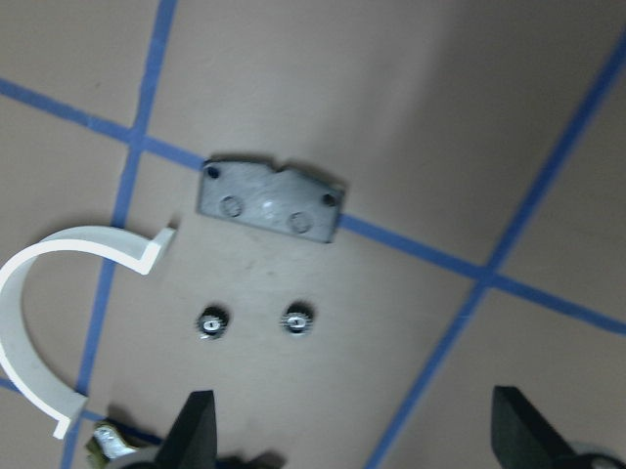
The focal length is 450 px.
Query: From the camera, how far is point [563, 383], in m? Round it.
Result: 0.35 meters.
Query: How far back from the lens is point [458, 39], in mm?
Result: 281 millimeters.
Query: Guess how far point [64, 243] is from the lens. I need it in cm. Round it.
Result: 32 centimeters.
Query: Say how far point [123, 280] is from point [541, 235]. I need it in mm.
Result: 309 millimeters.
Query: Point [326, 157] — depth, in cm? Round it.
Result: 31 centimeters.
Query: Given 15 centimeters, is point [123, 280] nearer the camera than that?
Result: No.
